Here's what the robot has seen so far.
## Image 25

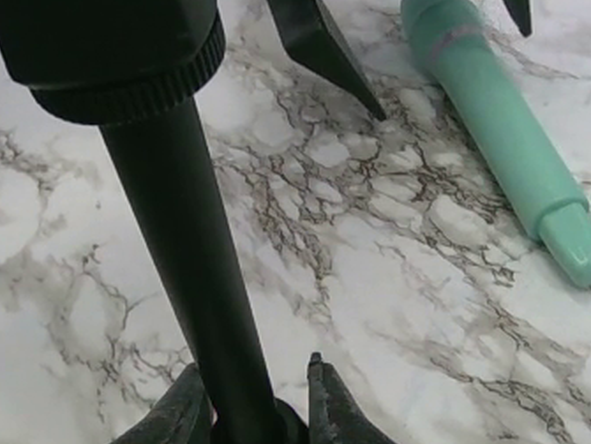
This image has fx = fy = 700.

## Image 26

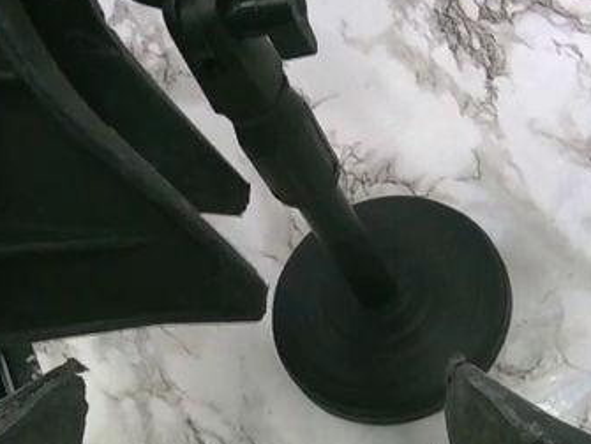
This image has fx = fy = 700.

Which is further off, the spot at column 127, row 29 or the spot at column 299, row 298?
spot at column 127, row 29

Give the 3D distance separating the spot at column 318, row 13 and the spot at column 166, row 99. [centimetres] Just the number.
22.1

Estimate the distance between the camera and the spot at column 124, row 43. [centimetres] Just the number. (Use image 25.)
7.3

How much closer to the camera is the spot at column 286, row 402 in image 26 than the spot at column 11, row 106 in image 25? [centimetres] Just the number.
18.0

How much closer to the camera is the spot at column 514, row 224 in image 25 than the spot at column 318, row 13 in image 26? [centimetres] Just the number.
8.2

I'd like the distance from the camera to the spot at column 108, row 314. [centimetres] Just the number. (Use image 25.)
35.4

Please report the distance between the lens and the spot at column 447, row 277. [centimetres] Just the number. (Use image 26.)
30.2

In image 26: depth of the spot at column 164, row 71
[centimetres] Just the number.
47.1

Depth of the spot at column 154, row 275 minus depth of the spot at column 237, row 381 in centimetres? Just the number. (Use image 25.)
25.2

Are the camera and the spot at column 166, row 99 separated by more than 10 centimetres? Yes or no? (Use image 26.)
yes

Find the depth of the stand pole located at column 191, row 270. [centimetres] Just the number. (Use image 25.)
9.6

